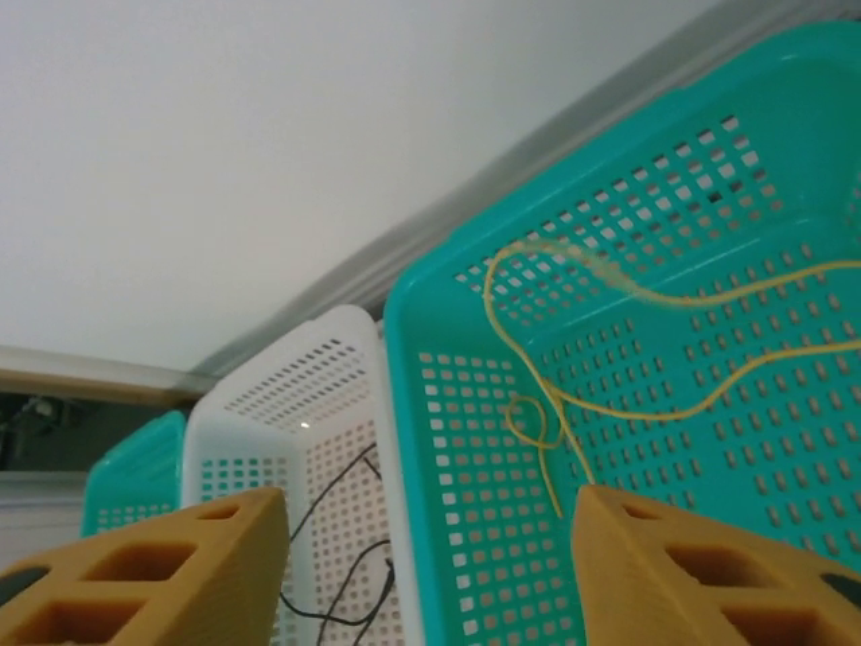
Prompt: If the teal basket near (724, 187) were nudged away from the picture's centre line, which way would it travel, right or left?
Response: right

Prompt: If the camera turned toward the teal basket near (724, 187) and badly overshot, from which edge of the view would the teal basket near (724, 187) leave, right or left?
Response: left

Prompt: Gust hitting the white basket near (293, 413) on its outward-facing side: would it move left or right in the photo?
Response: right

